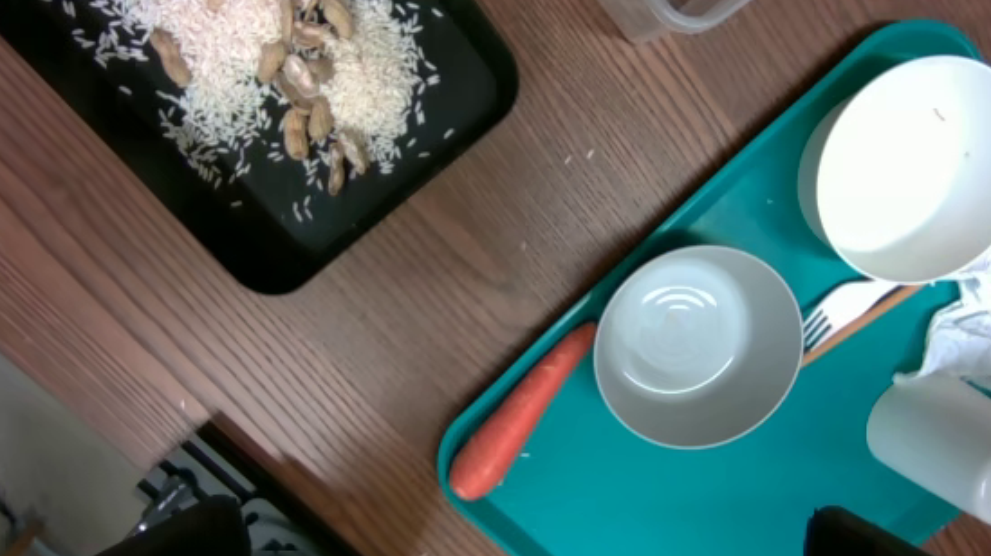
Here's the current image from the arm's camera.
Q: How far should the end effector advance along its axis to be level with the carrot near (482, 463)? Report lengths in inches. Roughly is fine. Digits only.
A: 8
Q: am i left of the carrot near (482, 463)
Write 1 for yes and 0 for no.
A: 0
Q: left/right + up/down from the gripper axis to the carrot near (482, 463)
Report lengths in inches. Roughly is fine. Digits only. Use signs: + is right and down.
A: (-1, 6)
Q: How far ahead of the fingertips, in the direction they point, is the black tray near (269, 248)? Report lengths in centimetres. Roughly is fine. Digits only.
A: 26
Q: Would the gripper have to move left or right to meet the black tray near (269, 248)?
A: left
